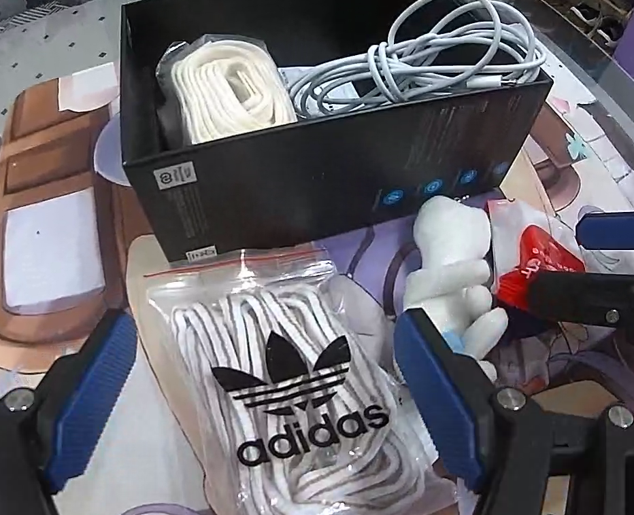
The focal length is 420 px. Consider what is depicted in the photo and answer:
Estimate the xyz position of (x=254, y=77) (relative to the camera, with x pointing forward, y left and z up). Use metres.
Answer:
(0.182, 0.029, 0.084)

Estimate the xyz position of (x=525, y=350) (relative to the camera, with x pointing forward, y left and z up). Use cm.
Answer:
(17.1, -9.5, -4.5)

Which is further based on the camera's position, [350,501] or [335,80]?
[335,80]

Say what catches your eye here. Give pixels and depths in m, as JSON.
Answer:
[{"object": "printed mat", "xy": [43, 241], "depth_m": 0.176}, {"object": "black cardboard box", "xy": [336, 186], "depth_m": 0.160}]

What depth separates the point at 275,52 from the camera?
219mm

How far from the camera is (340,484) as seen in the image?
0.337 feet

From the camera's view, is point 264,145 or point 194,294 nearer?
point 264,145

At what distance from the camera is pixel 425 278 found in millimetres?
159

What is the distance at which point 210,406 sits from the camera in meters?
0.118

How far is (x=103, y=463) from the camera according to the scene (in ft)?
0.438

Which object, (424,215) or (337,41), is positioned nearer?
(424,215)

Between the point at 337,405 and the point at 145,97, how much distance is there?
14.3cm

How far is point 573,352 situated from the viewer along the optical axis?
0.562ft

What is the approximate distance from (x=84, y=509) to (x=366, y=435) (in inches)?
4.44

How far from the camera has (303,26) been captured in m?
0.209

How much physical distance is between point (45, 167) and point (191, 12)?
0.397 ft

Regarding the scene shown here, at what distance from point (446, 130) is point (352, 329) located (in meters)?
0.088

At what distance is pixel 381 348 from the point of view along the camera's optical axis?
168 mm
